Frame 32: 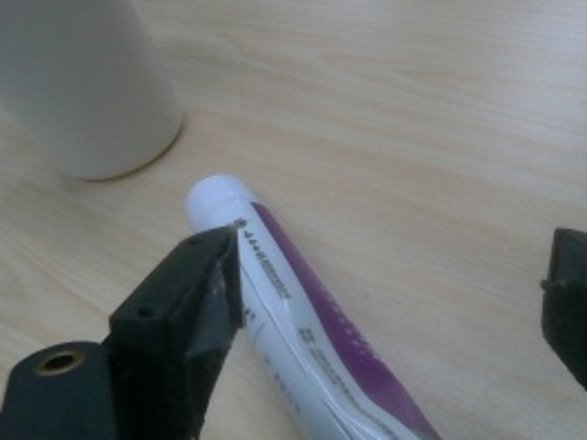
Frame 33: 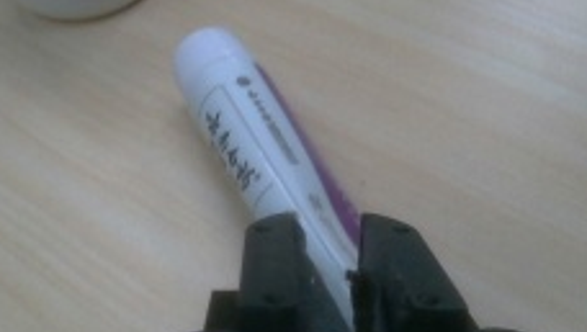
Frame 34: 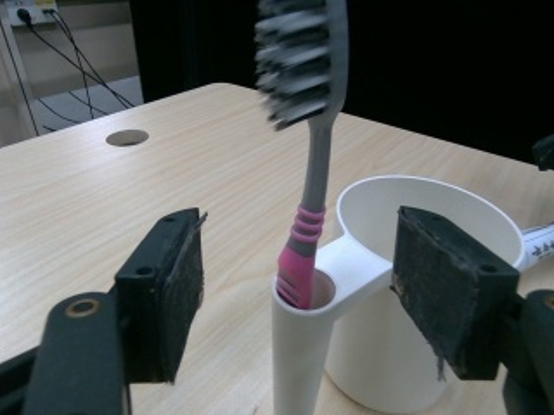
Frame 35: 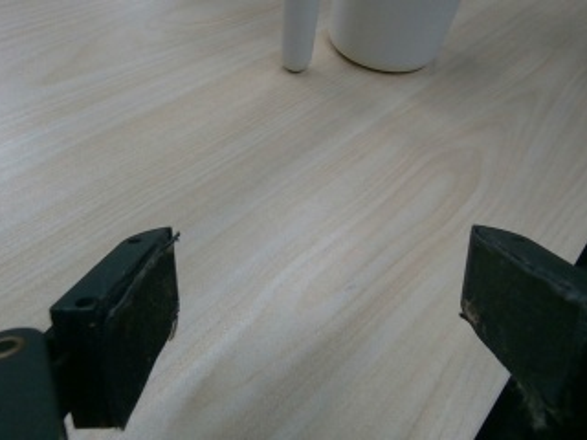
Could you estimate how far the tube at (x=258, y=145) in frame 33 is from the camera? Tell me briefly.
The tube at (x=258, y=145) in frame 33 sits about 156 millimeters away.
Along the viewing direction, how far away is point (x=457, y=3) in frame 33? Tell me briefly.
About 243 millimeters.
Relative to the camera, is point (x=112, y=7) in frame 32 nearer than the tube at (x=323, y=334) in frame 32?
No
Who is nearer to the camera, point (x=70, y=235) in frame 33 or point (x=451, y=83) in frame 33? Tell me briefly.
Point (x=70, y=235) in frame 33 is nearer the lens.
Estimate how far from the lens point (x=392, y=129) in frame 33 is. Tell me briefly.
Maybe 202 millimeters.
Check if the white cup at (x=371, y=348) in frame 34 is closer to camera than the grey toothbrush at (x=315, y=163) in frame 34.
No
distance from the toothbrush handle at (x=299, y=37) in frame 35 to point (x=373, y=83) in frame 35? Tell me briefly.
I'd say 51 millimeters.
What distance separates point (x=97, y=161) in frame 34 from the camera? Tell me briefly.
Close to 391 millimeters.
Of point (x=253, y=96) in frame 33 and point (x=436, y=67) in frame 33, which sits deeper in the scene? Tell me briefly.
My answer is point (x=436, y=67) in frame 33.
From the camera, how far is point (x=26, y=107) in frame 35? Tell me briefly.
The camera is 186 millimeters from point (x=26, y=107) in frame 35.
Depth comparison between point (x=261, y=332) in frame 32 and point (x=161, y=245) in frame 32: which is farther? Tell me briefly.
Probably point (x=161, y=245) in frame 32.
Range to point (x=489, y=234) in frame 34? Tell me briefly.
Looks like 171 millimeters.
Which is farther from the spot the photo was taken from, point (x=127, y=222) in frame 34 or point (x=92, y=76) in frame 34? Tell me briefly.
point (x=92, y=76) in frame 34
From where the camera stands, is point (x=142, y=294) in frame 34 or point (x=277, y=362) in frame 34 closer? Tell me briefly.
Point (x=142, y=294) in frame 34 is closest.
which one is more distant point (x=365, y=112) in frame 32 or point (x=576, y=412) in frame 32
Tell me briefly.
Point (x=365, y=112) in frame 32.
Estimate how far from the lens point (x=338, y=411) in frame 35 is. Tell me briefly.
The camera is 119 millimeters from point (x=338, y=411) in frame 35.
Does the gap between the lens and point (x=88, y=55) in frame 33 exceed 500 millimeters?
No
